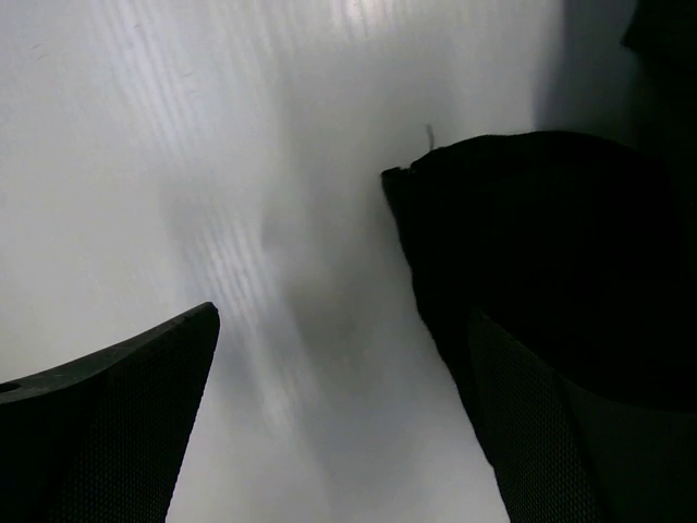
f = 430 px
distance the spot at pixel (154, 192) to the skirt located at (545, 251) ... 14.9cm.
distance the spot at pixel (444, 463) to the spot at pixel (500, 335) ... 13.9cm.
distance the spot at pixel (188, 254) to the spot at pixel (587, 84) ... 16.3cm.
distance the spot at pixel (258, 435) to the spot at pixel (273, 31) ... 18.4cm.
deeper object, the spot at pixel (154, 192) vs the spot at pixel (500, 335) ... The spot at pixel (154, 192).
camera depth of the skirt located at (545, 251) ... 15.2cm.
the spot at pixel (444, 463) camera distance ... 22.2cm.
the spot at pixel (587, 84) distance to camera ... 14.7cm.
